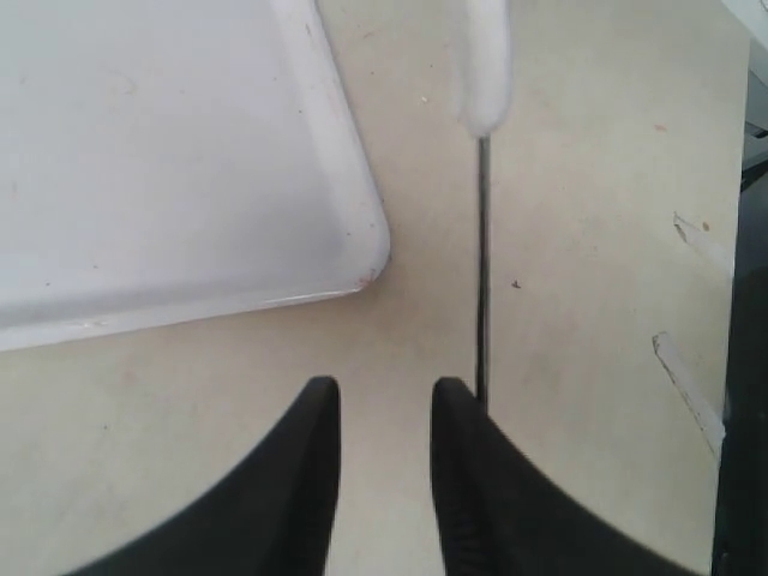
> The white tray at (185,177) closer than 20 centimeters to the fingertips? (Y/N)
Y
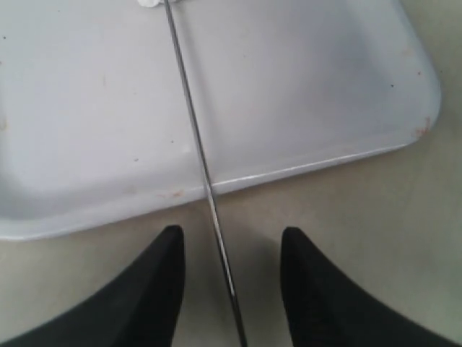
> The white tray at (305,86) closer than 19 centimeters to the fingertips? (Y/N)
Y
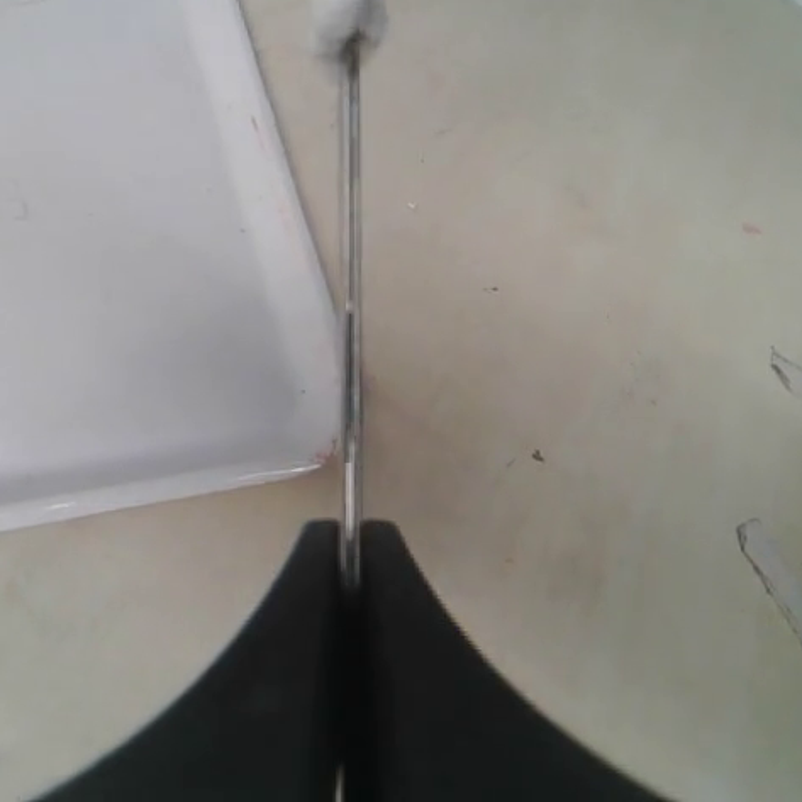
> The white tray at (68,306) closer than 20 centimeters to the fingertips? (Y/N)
Y
